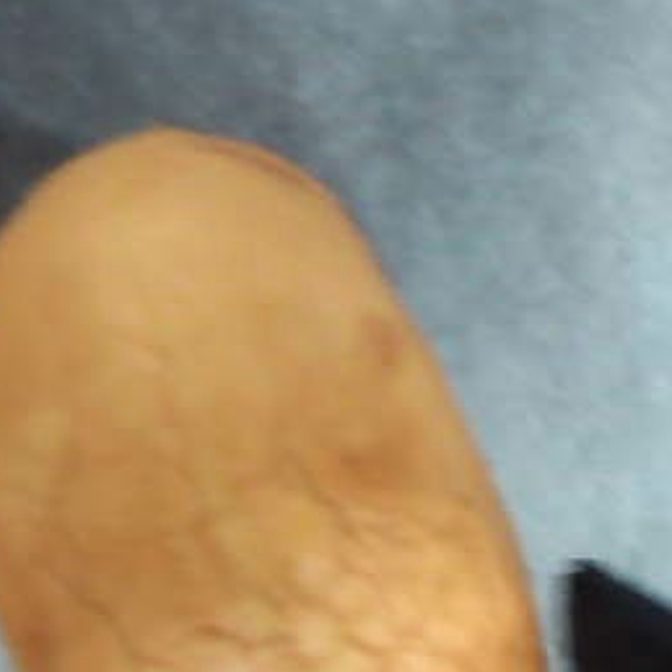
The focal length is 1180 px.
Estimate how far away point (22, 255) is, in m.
0.12
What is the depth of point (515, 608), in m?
0.12
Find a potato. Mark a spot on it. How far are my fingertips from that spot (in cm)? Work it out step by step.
Where the fingertips would meet: pixel (234, 605), depth ≈ 13.3 cm
Potato: pixel (247, 551), depth ≈ 10.8 cm
Ahead = object depth - fingertip depth = 10.8 - 13.3 = -2.5 cm
Right of the fingertips ≈ 0.1 cm
Down from the fingertips ≈ -1.0 cm
Straight-line distance = √(ahead² + right² + down²) = √((-2.5)² + 0.1² + (-1.0)²) = 2.7 cm
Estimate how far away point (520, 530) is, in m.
0.18
